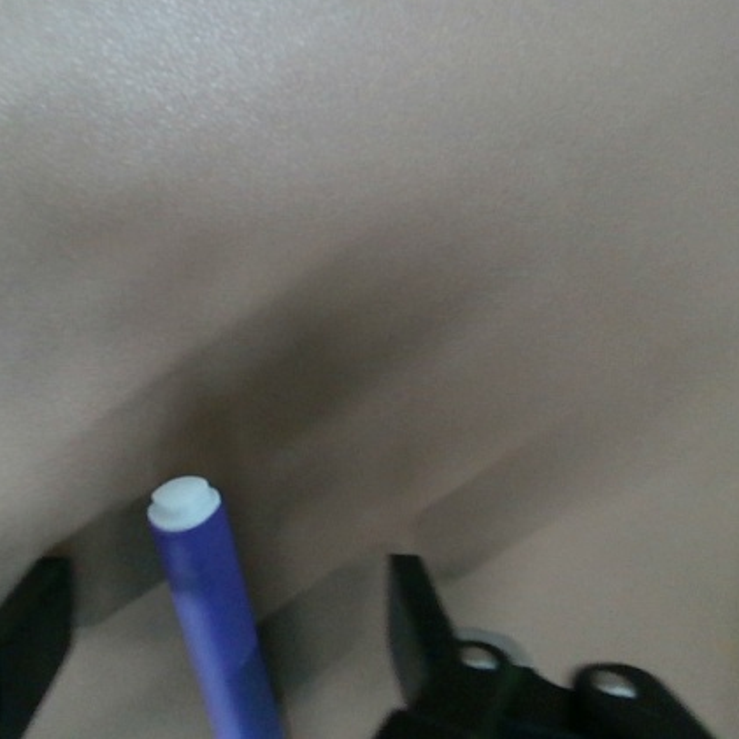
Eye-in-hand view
Please estimate the fingertips' distance from the purple pen.
1.0 inches
